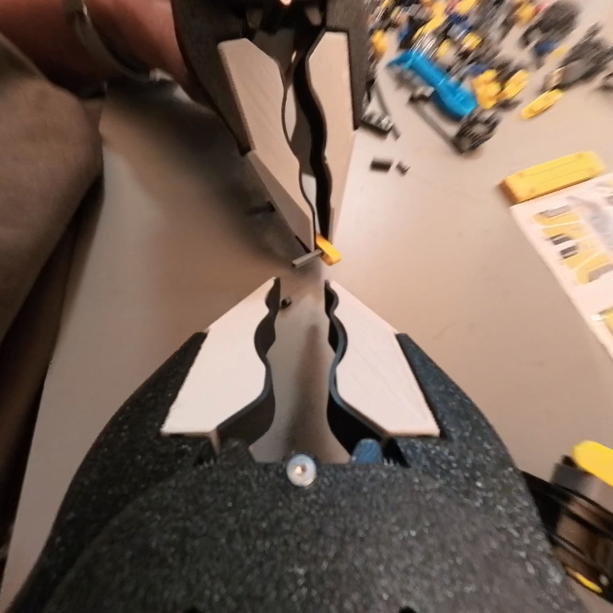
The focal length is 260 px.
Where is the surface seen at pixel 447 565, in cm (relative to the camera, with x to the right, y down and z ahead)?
(2.2, 4.1, 4.1)

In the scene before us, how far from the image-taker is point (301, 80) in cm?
13.0

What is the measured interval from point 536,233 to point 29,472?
0.37 metres

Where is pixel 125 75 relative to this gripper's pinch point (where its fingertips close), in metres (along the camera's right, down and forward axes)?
(-0.163, -0.193, 0.078)

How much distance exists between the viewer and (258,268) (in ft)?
0.60

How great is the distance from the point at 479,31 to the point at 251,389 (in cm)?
40.4

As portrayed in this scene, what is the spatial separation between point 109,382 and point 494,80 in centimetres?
40.2

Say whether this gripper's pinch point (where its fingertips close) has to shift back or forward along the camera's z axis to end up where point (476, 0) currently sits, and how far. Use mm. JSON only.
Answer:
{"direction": "forward", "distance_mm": 127}

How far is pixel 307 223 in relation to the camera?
0.15 m

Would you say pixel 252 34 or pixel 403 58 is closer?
pixel 252 34

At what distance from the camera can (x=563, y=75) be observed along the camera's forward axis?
244 mm

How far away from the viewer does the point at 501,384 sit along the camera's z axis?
0.17m

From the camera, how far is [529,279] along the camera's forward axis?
19.3cm

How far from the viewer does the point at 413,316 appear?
0.18 meters

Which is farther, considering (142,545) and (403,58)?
(403,58)

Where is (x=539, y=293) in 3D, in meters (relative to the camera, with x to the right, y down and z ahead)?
(0.172, -0.009, 0.190)

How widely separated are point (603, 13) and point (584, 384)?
1.449 ft

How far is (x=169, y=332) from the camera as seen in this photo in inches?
6.47

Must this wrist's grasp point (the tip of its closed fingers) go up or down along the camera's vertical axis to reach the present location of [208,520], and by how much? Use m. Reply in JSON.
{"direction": "down", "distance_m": 0.052}

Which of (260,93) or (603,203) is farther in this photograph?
(603,203)

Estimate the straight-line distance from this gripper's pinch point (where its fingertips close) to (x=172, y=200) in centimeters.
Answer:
12.6

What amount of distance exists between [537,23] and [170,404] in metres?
0.48

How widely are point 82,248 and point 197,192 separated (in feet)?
0.28

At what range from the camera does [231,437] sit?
64 millimetres

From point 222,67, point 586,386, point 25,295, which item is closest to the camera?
point 222,67

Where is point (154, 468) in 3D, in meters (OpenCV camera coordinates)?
(-0.033, 0.035, 0.056)

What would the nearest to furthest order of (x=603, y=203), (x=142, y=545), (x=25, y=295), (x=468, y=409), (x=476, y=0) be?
(x=142, y=545) → (x=468, y=409) → (x=25, y=295) → (x=603, y=203) → (x=476, y=0)
